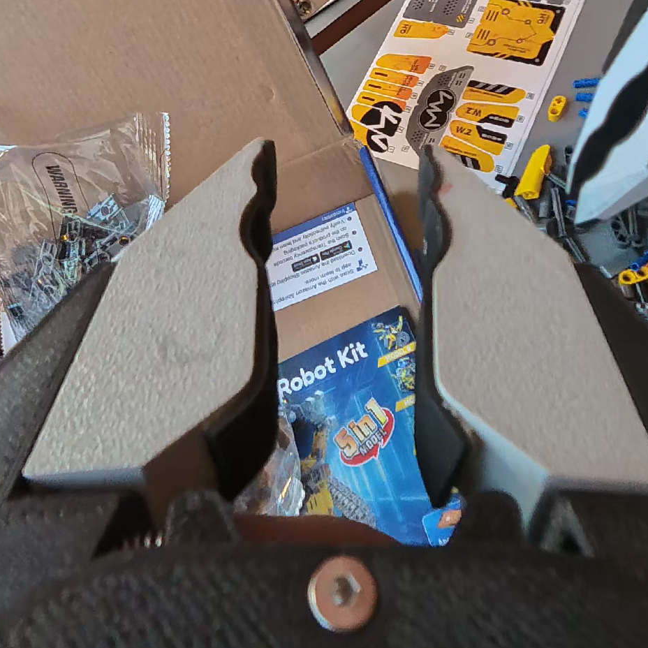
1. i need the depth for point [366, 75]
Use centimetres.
38.9 cm
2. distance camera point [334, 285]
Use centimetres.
35.9 cm
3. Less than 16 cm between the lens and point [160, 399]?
yes
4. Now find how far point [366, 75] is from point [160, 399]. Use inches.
14.7 in
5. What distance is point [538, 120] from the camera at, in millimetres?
339 mm
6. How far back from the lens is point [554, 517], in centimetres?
6.8 cm
